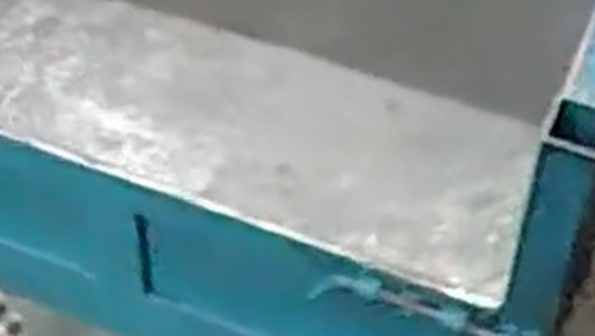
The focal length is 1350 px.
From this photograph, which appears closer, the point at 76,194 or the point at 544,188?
the point at 544,188

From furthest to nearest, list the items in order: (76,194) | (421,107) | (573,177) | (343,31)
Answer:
1. (343,31)
2. (421,107)
3. (76,194)
4. (573,177)

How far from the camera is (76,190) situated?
3.484 ft

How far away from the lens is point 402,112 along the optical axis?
1.324 m

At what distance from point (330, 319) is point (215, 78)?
0.403 meters

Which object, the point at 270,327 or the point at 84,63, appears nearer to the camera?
the point at 270,327

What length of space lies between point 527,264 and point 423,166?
0.417 m

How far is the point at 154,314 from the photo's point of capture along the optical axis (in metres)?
1.154

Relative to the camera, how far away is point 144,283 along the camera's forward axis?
3.685 feet

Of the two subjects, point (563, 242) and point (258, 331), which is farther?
point (258, 331)

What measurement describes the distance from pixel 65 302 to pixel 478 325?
41.1cm

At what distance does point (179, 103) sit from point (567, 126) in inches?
23.60

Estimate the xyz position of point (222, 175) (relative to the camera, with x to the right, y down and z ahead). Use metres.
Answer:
(-0.075, 0.008, 1.352)

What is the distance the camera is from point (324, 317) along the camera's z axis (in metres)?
1.043

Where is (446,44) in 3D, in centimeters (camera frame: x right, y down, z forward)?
(15.9, -13.2, 145.5)

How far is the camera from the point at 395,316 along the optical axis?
100.4 centimetres

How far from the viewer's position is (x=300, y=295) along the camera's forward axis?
1.030 metres

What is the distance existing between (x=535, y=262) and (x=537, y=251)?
0.037ft

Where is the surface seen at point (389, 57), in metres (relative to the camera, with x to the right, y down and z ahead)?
(0.099, -0.118, 1.454)

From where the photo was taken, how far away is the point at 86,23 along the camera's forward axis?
4.500 feet

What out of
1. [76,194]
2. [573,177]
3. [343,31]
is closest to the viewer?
[573,177]

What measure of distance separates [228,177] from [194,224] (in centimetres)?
33.1

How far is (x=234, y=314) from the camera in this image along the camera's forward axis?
109.7cm
